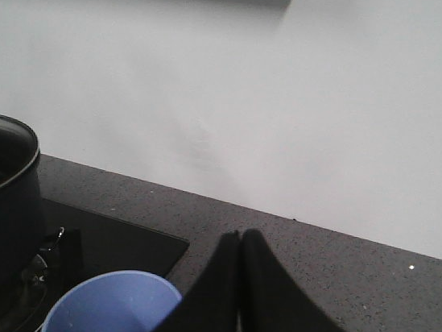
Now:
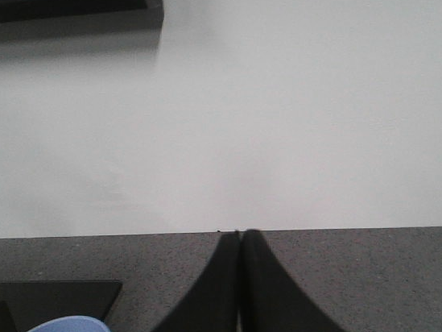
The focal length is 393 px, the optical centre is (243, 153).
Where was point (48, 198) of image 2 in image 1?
[135, 139]
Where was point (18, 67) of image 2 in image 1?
[140, 0]
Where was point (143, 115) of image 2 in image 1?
[250, 79]
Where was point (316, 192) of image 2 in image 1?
[414, 209]
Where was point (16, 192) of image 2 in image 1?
[107, 124]
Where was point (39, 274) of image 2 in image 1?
[112, 210]
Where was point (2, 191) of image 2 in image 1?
[94, 120]
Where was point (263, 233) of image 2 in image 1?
[342, 235]
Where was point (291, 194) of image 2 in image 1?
[384, 203]
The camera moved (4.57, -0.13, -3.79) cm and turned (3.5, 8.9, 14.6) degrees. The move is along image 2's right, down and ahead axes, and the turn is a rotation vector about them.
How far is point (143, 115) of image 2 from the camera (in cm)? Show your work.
Match in image 1: (250, 79)
Lens distortion: small
Without the rotation = (250, 79) rotated by (-3.5, -8.9, -14.6) degrees = (173, 111)
Parallax in x = 173 - 143 = 30 px
Pixels from centre = 173 - 243 = -70 px
Depth = (focal length * move right - pixels from centre * move ahead) / parallax = (393 * 4.57 - (-70) * (-3.79)) / 30 = (1796.01 - 265.3) / 30 = 1530.71 / 30 = 51.0 cm
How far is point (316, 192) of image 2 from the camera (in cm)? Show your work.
Match in image 1: (414, 209)
Lens distortion: small
Without the rotation = (414, 209) rotated by (-3.5, -8.9, -14.6) degrees = (358, 194)
Parallax in x = 358 - 316 = 42 px
Pixels from centre = 358 - 243 = 115 px
Depth = (focal length * move right - pixels from centre * move ahead) / parallax = (393 * 4.57 - 115 * (-3.79)) / 42 = (1796.01 - (-435.85)) / 42 = 2231.86 / 42 = 53.1 cm
